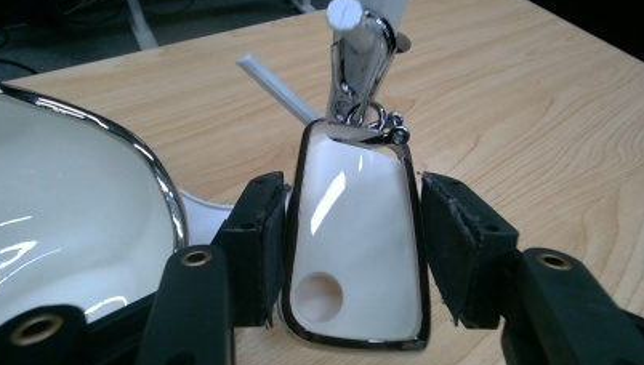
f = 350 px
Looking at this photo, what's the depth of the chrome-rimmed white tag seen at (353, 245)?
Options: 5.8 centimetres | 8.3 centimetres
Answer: 8.3 centimetres
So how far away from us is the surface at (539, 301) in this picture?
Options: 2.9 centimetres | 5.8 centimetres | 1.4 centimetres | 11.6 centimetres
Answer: 5.8 centimetres
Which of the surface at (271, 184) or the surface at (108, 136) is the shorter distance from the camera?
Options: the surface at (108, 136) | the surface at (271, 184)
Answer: the surface at (271, 184)
